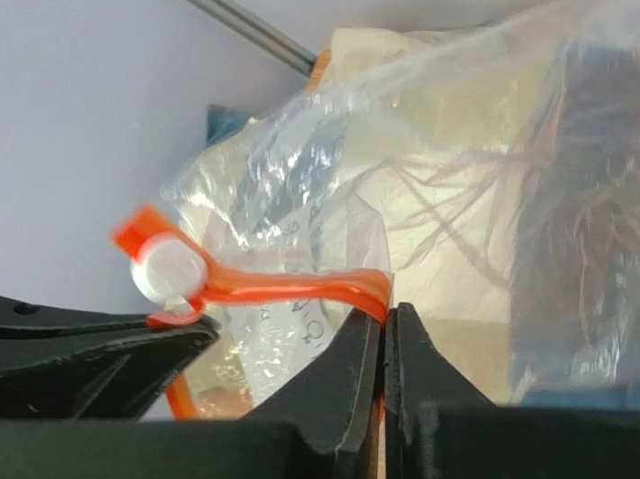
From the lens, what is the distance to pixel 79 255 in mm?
853

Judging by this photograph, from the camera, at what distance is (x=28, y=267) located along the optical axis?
32.23 inches

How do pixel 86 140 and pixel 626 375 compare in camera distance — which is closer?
pixel 626 375

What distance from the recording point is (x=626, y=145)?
0.436m

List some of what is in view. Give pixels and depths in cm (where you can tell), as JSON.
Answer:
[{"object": "strip", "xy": [300, 286]}, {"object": "bag", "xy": [572, 164], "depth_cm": 42.6}]

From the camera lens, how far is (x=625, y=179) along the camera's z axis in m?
0.433

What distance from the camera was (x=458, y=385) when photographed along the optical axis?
0.286 ft

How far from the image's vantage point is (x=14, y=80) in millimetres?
772

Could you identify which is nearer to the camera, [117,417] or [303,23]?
[117,417]

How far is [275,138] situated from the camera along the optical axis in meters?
0.648

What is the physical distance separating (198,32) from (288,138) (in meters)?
0.367

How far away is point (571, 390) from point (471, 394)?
0.367 m

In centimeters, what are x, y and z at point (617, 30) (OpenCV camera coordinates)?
(24.3, -17.2, 45.2)

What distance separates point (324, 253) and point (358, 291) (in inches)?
15.75

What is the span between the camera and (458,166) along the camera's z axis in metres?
0.462

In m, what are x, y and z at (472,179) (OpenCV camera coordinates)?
(0.121, -0.048, 0.451)

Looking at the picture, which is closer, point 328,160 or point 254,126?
point 328,160

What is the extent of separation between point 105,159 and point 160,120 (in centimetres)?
9.8
